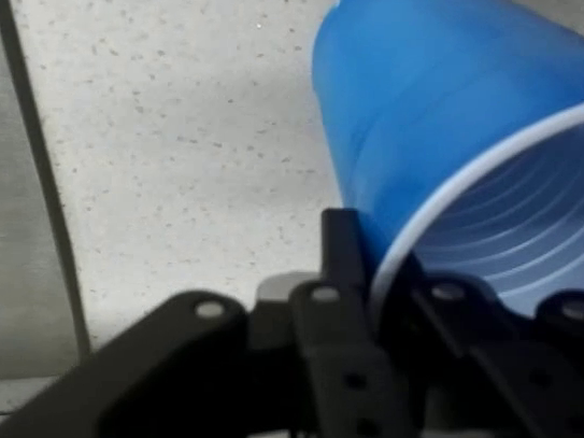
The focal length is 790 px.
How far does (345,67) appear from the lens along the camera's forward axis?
205 mm

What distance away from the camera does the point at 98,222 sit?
0.366 metres

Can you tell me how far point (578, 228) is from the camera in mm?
204

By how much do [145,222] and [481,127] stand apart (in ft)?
0.832

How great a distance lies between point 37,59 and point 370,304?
217 mm

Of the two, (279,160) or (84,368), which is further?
(279,160)

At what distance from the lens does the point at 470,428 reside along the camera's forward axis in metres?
0.115

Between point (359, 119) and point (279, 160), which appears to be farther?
point (279, 160)

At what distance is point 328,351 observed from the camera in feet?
0.356

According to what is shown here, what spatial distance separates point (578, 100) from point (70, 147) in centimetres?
25.1

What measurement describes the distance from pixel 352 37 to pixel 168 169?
15.7cm

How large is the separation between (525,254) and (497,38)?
0.223ft

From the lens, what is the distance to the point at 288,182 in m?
0.361

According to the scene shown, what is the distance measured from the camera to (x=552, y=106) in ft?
0.435

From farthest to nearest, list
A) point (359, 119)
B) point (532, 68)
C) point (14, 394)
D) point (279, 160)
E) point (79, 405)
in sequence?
point (14, 394) > point (279, 160) > point (359, 119) > point (532, 68) > point (79, 405)

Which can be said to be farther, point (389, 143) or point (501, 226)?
point (501, 226)

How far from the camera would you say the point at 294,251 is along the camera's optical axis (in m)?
0.389

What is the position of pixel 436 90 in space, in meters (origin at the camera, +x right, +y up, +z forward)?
(0.028, 0.025, 0.156)

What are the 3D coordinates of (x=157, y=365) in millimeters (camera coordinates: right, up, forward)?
(-19, -20, 109)

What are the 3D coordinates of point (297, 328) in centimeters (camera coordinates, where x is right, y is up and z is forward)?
(0.1, -1.7, 12.1)

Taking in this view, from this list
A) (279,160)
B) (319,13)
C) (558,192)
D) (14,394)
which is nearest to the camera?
(558,192)

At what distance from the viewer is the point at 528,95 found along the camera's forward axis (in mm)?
138

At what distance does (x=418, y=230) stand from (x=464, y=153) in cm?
1.5
